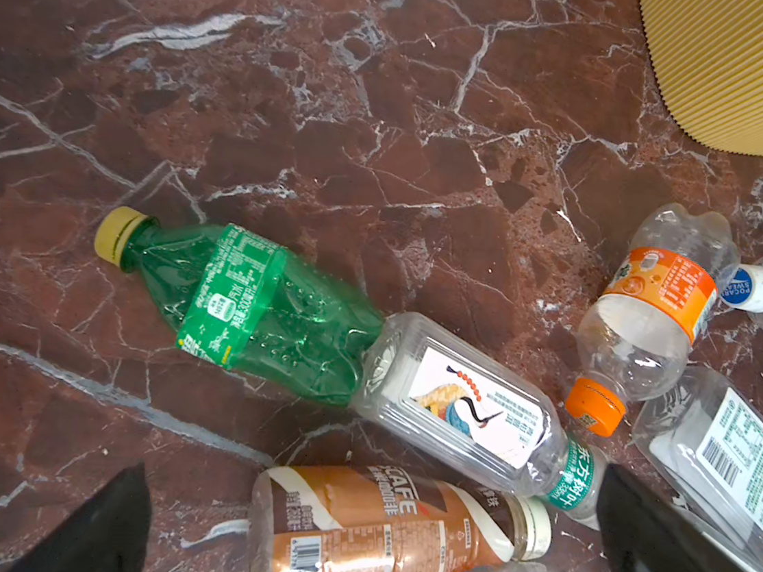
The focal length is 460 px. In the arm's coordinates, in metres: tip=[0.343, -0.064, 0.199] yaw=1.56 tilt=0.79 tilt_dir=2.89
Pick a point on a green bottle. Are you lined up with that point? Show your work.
Green bottle: pixel (259, 306)
Going straight down, the gripper lands at: (292, 422)
Gap right in the picture ≈ -0.023 m
Gap up in the picture ≈ 0.058 m
Picture right, in the arm's axes = (cos(yaw), sin(yaw)) = (cos(1.56), sin(1.56)) = (0.011, 1.000)
Picture up, in the arm's axes = (-sin(yaw), cos(yaw)) = (-1.000, 0.011)
Move = gap right × picture right + gap up × picture up = -0.023 × (0.011, 1.000) + 0.058 × (-1.000, 0.011) = (-0.058, -0.022) m
Goal = tip + move = (0.343, -0.064) + (-0.058, -0.022) = (0.285, -0.086) m
Distance to move = √((-0.058)² + (-0.022)²) = 0.062 m
Lined up (within 0.02 m)? 0.062 ≥ 0.02, so no
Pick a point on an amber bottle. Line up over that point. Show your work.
Amber bottle: pixel (359, 540)
Going straight down, the gripper lands at: (292, 422)
Gap right in the picture ≈ 0.027 m
Gap up in the picture ≈ -0.044 m
Picture right, in the arm's axes = (cos(yaw), sin(yaw)) = (cos(1.56), sin(1.56)) = (0.011, 1.000)
Picture up, in the arm's axes = (-sin(yaw), cos(yaw)) = (-1.000, 0.011)
Move = gap right × picture right + gap up × picture up = 0.027 × (0.011, 1.000) + (-0.044) × (-1.000, 0.011) = (0.044, 0.027) m
Goal = tip + move = (0.343, -0.064) + (0.044, 0.027) = (0.387, -0.037) m
Distance to move = √(0.044² + 0.027²) = 0.052 m
Already lined up (within 0.02 m)? 0.052 ≥ 0.02, so no
